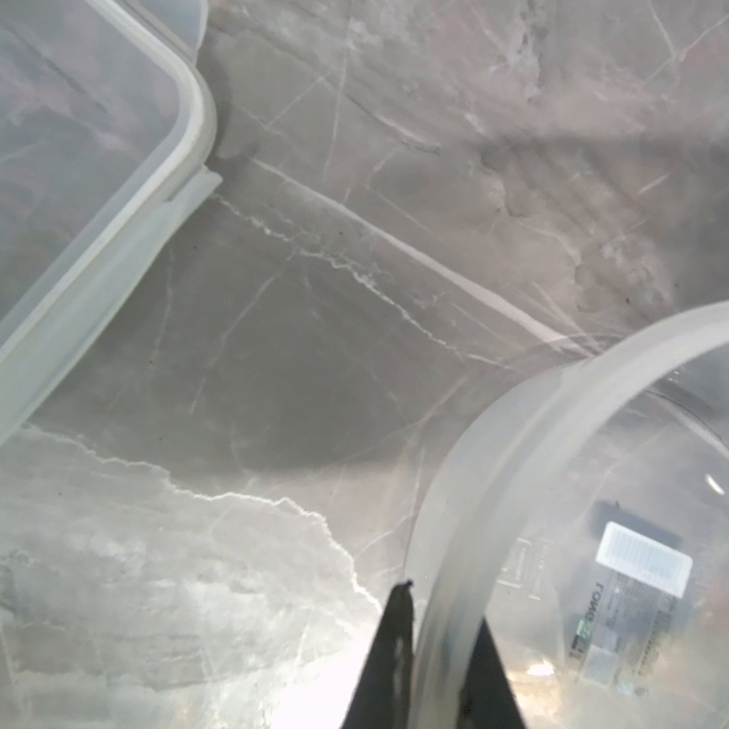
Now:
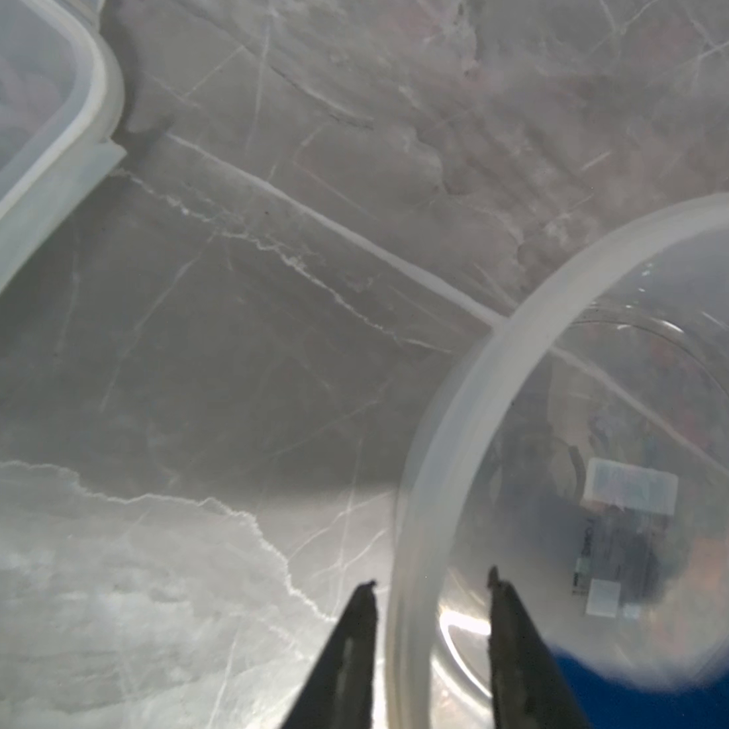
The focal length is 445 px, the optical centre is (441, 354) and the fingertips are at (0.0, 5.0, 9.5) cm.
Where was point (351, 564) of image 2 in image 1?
[410, 566]
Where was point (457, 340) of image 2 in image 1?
[515, 355]
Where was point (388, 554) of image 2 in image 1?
[436, 566]
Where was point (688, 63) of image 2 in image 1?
out of view
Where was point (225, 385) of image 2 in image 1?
[300, 393]
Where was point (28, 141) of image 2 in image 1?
[136, 168]
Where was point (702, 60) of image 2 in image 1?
out of view
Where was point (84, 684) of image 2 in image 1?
[170, 664]
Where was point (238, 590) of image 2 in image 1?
[309, 585]
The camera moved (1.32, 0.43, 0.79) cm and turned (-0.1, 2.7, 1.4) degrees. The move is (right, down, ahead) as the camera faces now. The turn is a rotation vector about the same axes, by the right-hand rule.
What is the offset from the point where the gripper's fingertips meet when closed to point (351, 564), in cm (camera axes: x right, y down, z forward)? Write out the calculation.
Match in image 1: (410, 566)
Lens distortion: small
With the camera's turn undone = (410, 566) rotated by (0.1, -2.7, -1.4) degrees = (394, 567)
Shift in x = 394 - 351 = 43 px
Pixels from centre = 394 - 441 = -47 px
Depth = (focal length * move right - pixels from centre * move ahead) / shift = (445 * 1.32 - (-47) * 0.79) / 43 = (587.4 - (-37.13)) / 43 = 624.53 / 43 = 14.5 cm
Right of the camera: about -2.9 cm
Down from the camera: about 6.4 cm
Offset = (right, down, depth) - fingertips = (-2.9, 6.4, 14.5) - (0.0, 5.0, 9.5) = (-2.9, 1.4, 5.0) cm
Between the fingers? no
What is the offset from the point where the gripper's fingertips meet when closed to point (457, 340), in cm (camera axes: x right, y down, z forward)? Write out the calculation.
Match in image 1: (515, 355)
Lens distortion: small
With the camera's turn undone = (515, 355) rotated by (0.1, -2.7, -1.4) degrees = (494, 353)
Shift in x = 494 - 457 = 37 px
Pixels from centre = 494 - 441 = 53 px
Depth = (focal length * move right - pixels from centre * move ahead) / shift = (445 * 1.32 - 53 * 0.79) / 37 = (587.4 - 41.87) / 37 = 545.53 / 37 = 14.7 cm
Right of the camera = (x - centre x) * depth / focal length = (457 - 441) * 14.7 / 445 = 0.5 cm
Down from the camera = (y - centre y) * depth / focal length = (340 - 354) * 14.7 / 445 = -0.5 cm
Offset = (right, down, depth) - fingertips = (0.5, -0.5, 14.7) - (0.0, 5.0, 9.5) = (0.5, -5.5, 5.2) cm
Between the fingers? no
